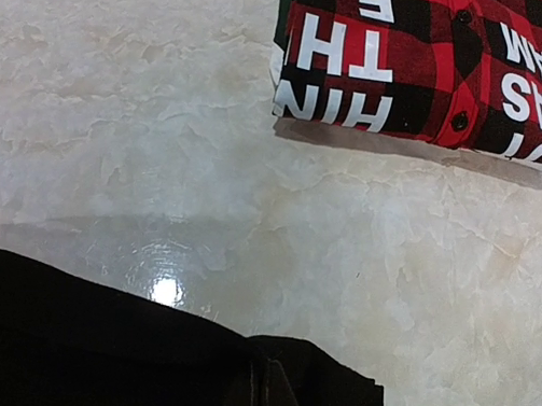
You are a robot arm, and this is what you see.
### Find the distance between the black hem at column 339, row 404 and the camera.
[A] 10.3 centimeters [B] 19.4 centimeters
[B] 19.4 centimeters

### the camera and the surface at column 394, row 163 less than 10 centimeters apart?
[A] Yes [B] No
[B] No

### The surface at column 164, row 393 and the surface at column 506, row 358: which of them is farther from the lens?
[A] the surface at column 506, row 358 [B] the surface at column 164, row 393
[A] the surface at column 506, row 358

### How far away from the viewer does the surface at column 253, row 261 sit?
[A] 53.4 centimeters [B] 82.4 centimeters [C] 22.4 centimeters [D] 34.6 centimeters
[C] 22.4 centimeters

### What's the camera depth reading for the surface at column 536, row 362?
[A] 22.2 centimeters [B] 37.3 centimeters
[A] 22.2 centimeters

### how far away is the surface at column 92, row 173 from the camera in this shot
[A] 12.1 centimeters [B] 22.8 centimeters
[B] 22.8 centimeters

### Could you estimate how far the surface at column 379, row 298 is from the camera?
[A] 22.6 centimeters [B] 11.3 centimeters
[A] 22.6 centimeters

